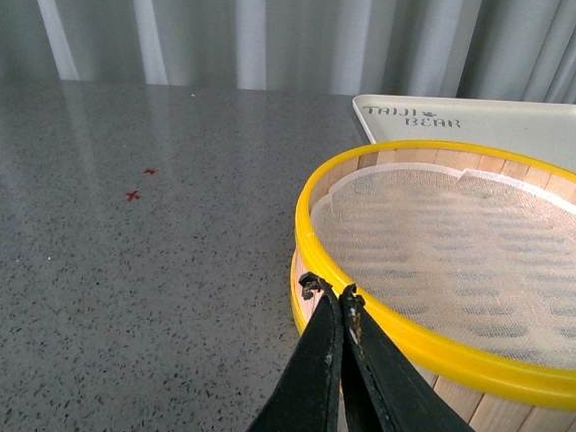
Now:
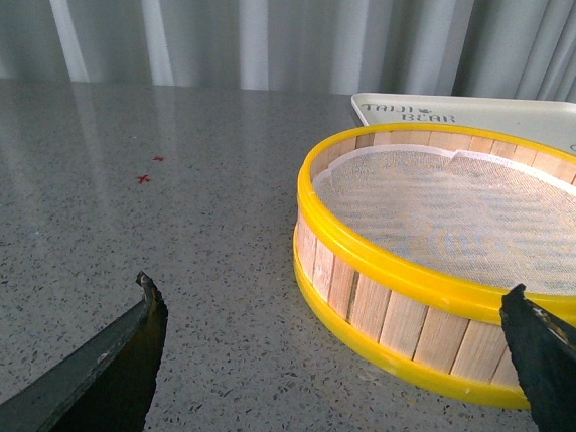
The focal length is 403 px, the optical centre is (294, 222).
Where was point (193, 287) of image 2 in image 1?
[183, 327]
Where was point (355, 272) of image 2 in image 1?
hidden
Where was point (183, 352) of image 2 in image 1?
[171, 409]
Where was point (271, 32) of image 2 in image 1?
[269, 30]
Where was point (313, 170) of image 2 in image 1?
[312, 198]
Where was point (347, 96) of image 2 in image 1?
[349, 97]
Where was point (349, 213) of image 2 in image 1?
[351, 244]
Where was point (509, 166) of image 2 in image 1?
[520, 188]
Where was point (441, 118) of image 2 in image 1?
[446, 122]
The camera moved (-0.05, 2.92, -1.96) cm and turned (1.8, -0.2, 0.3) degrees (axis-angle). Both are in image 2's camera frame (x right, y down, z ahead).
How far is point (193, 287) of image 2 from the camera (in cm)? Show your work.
In image 1: (183, 327)
Lens distortion: small
Without the rotation = (183, 327) rotated by (-1.8, 0.2, -0.3) degrees = (184, 341)
Parallax in y = 341 − 287 = 54 px
Pixels from centre = 341 − 222 = 119 px
Depth = (focal length × move down − pixels from centre × move ahead) / parallax = (403 × 2.92 − 119 × (-1.96)) / 54 = (1176.76 − (-233.24)) / 54 = 1410 / 54 = 26.1 cm
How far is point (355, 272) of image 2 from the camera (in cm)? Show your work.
In image 1: hidden, so can't triangulate
Depth by eye ≈ 20.0 cm
